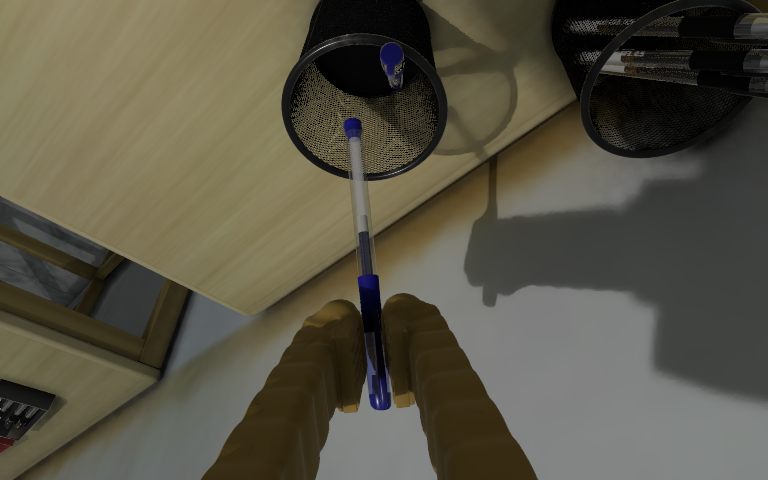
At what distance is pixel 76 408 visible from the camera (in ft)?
2.635

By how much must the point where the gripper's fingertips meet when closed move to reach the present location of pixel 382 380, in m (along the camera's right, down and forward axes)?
(0.004, 0.016, -0.005)

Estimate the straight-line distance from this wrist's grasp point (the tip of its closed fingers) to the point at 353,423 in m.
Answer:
0.182

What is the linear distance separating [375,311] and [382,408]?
4.4 cm

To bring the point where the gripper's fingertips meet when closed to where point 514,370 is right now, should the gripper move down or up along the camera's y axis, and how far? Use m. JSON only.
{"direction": "down", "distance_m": 0.033}

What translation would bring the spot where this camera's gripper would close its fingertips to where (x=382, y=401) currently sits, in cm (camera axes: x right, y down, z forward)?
(0.4, 2.5, -0.8)

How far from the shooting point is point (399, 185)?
0.433m

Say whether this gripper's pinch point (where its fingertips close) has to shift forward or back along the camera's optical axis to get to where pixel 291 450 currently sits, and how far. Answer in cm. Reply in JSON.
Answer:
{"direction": "back", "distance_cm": 10.5}

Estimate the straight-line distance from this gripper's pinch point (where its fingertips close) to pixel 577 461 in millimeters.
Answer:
123

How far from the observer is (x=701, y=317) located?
0.786 ft

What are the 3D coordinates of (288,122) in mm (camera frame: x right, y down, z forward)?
(-53, -66, 273)

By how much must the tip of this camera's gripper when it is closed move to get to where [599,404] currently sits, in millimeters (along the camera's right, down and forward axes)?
(117, 38, 25)

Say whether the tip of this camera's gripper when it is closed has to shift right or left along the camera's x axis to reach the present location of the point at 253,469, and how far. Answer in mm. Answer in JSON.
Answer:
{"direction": "left", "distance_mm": 25}

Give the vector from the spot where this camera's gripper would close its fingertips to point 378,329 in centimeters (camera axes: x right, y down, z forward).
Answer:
(0.2, -0.6, 0.2)

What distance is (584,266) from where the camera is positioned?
0.303 metres

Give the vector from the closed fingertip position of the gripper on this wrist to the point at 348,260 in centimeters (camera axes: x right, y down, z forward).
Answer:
(-3.3, -2.6, 28.9)

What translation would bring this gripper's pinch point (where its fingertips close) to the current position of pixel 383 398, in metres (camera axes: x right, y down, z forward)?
(0.004, 0.024, -0.007)

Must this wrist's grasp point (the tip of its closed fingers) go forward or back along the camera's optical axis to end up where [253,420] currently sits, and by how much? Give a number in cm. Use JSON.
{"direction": "back", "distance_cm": 9.3}
